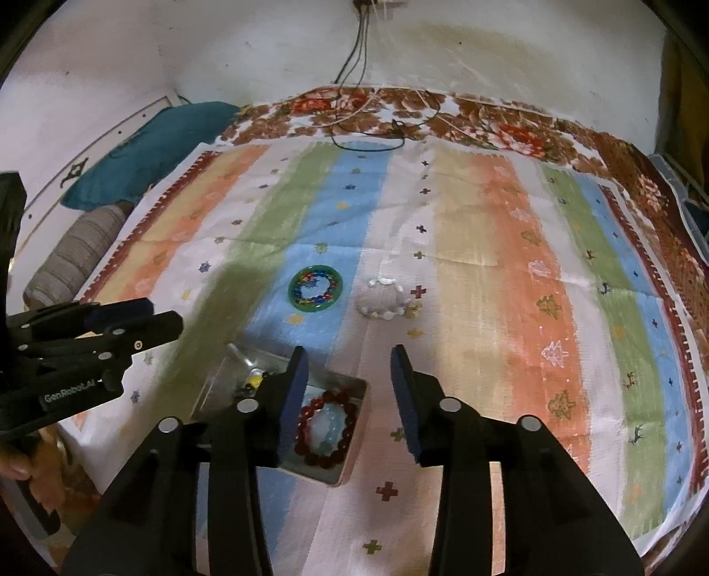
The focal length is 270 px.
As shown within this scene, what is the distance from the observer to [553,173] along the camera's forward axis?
0.503 meters

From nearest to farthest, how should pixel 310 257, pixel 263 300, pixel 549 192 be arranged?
pixel 263 300
pixel 310 257
pixel 549 192

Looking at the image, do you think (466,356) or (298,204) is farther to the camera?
(298,204)

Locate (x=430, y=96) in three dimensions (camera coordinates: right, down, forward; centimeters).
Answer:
(23.8, -60.4, 67.6)

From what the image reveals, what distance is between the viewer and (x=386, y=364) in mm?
276

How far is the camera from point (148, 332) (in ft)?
0.377

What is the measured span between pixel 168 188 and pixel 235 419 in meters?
0.794

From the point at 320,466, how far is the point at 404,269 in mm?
255

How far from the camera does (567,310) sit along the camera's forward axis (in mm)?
291

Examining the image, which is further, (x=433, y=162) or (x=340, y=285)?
(x=433, y=162)

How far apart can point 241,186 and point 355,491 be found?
59.0cm

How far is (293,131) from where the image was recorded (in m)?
0.699

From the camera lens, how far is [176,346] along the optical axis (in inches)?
11.79

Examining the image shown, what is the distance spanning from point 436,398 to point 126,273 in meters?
0.586

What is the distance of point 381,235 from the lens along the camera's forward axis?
394mm

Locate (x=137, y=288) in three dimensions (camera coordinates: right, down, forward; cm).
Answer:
(-39.1, -0.2, 37.7)

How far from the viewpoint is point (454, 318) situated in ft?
0.990

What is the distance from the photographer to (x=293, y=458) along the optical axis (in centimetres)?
22.1

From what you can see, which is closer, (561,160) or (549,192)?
(549,192)

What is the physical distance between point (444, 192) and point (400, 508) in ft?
1.571

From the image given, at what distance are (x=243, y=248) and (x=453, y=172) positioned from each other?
432 mm

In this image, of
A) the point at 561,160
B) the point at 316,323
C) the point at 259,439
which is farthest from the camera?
the point at 561,160

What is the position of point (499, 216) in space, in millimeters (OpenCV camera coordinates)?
(251, -127, 413)
